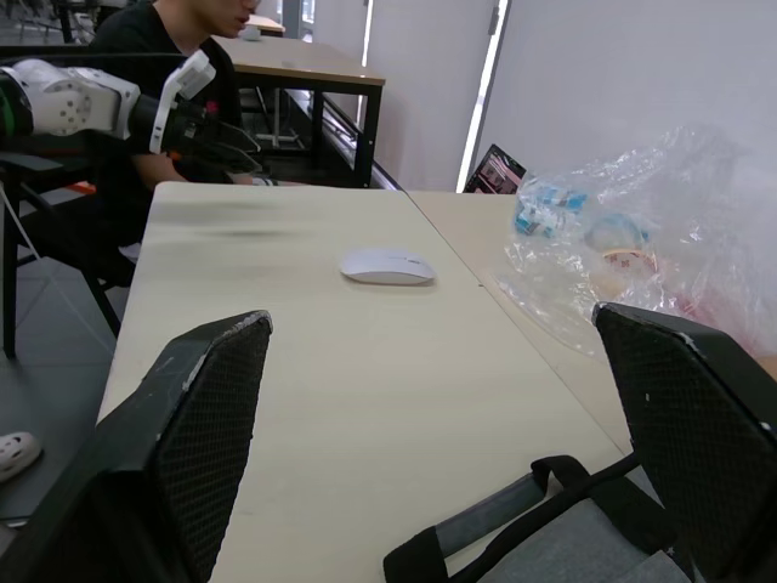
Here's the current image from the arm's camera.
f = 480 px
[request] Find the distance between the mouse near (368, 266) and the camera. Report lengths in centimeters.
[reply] About 55.1 centimeters
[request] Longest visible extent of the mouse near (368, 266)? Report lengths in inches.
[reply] About 4.4 inches
